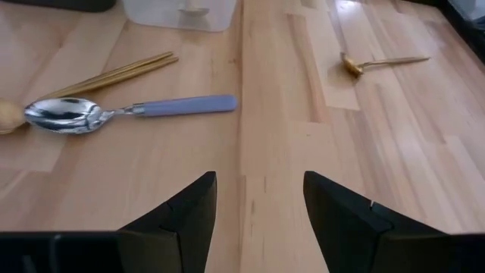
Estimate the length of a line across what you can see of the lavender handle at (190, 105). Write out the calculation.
True size ≈ 8.5 cm
Edges: (143, 109), (236, 102)
Apparent size = √((236 - 143)² + (109 - 102)²) = 93 px
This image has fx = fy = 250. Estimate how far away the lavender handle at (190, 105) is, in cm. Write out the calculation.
Depth = focal length × true size / apparent size = 250 × 8.5 / 93 = 22.8 cm
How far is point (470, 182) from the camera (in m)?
0.242
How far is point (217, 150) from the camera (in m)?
0.210
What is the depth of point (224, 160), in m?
0.206
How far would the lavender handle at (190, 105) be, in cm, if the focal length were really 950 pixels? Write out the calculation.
Depth = focal length × true size / apparent size = 950 × 8.5 / 93 = 86.8 cm
